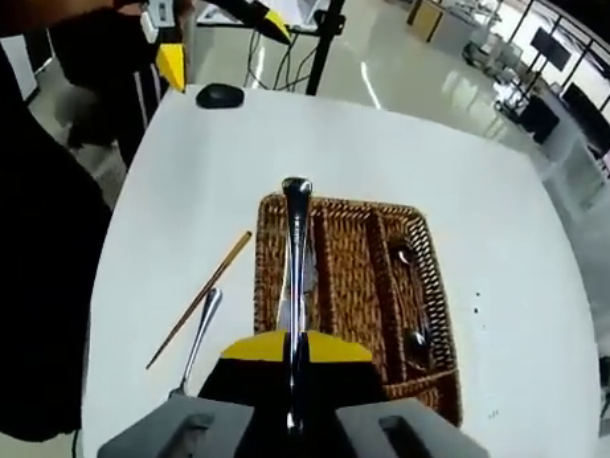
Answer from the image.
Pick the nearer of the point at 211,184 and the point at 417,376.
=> point at 417,376
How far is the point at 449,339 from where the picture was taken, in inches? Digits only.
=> 12.8
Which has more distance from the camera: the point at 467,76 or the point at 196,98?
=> point at 467,76
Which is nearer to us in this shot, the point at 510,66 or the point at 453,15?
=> point at 453,15
